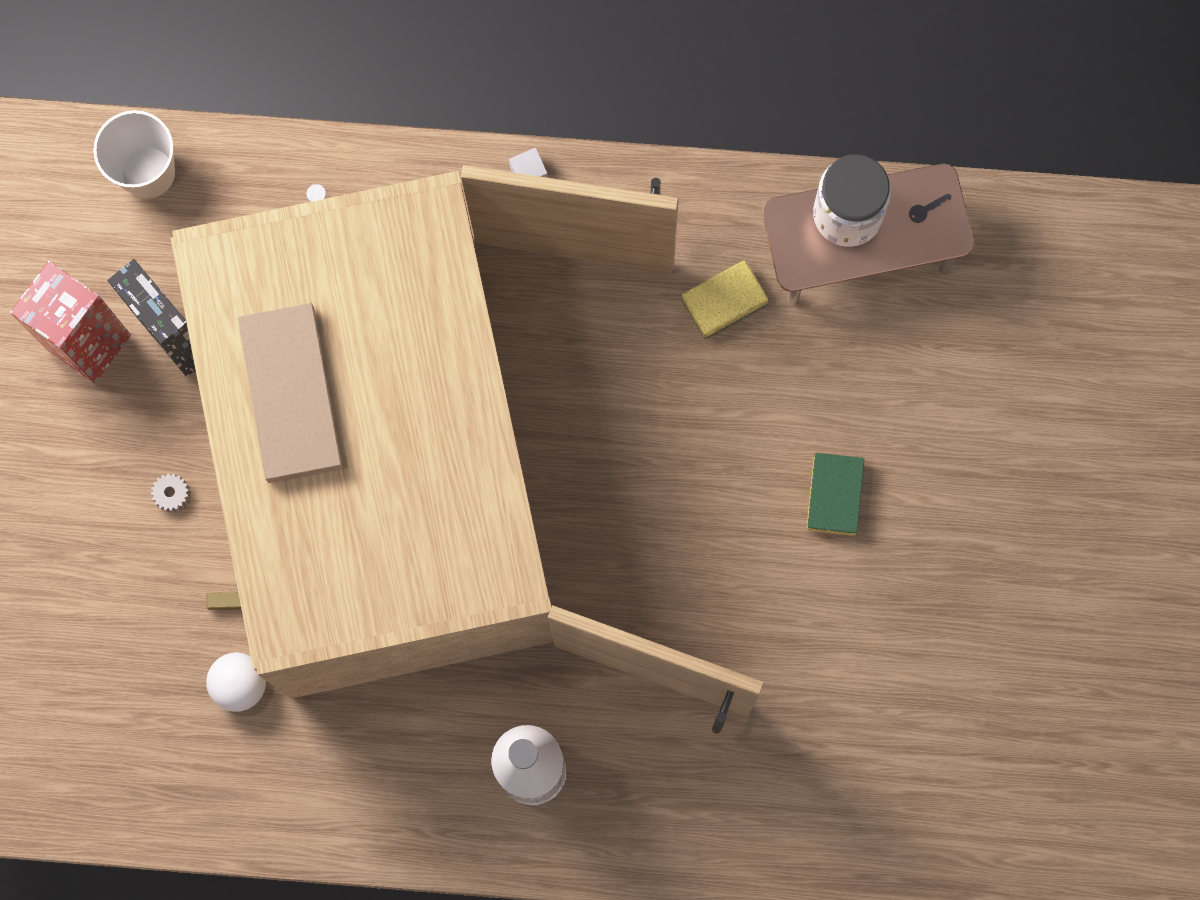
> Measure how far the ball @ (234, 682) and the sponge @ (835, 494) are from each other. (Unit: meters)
about 0.72 metres
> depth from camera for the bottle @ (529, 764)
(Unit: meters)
about 2.77 metres
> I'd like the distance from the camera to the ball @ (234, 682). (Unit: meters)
about 3.02 metres
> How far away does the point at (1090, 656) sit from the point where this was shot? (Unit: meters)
about 3.08 metres
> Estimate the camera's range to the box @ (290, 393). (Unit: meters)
about 2.83 metres
